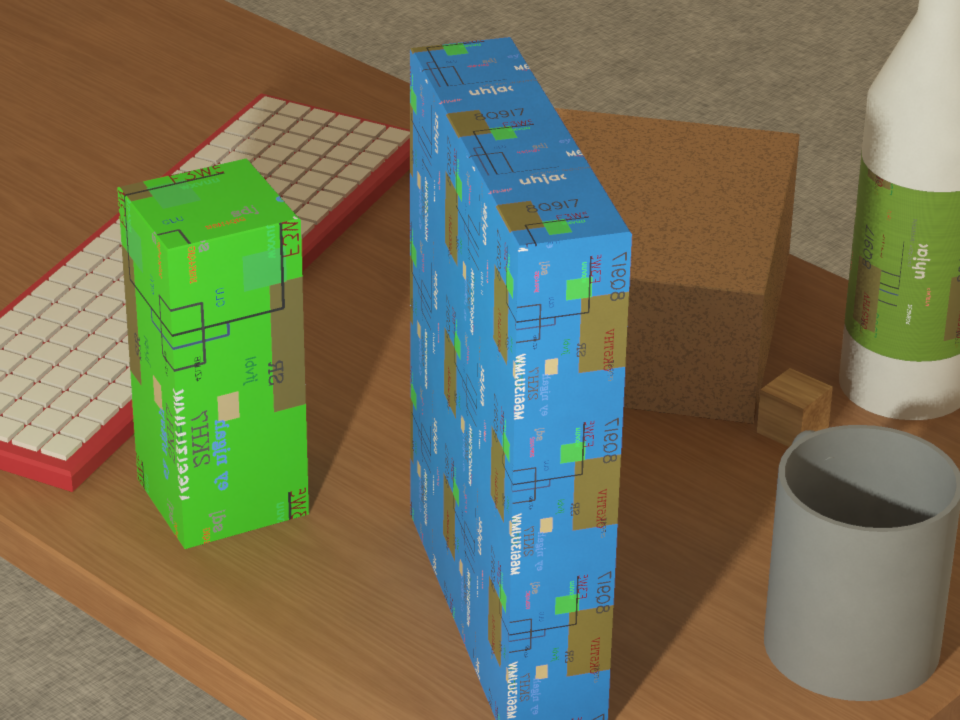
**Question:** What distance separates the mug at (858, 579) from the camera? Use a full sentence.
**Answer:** The distance between the lens and the mug at (858, 579) is 1.32 metres.

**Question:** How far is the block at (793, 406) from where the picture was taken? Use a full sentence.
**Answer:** Looking through the camera, the block at (793, 406) is about 1.52 metres away.

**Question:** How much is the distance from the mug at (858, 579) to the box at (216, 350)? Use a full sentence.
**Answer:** A straight line from the mug at (858, 579) to the box at (216, 350) would be 0.34 metres long.

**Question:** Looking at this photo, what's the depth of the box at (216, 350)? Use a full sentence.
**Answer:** The box at (216, 350) has a depth from the camera of 1.40 metres.

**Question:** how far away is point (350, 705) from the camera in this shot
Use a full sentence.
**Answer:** The depth at point (350, 705) is 1.35 metres.

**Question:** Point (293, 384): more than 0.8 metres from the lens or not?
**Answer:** Yep.

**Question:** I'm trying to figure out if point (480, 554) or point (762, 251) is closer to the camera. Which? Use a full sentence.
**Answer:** Of point (480, 554) and point (762, 251), nearest the camera position is point (480, 554).

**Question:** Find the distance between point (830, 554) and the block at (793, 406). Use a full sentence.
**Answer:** The vector from point (830, 554) to the block at (793, 406) has a length of 0.22 metres.

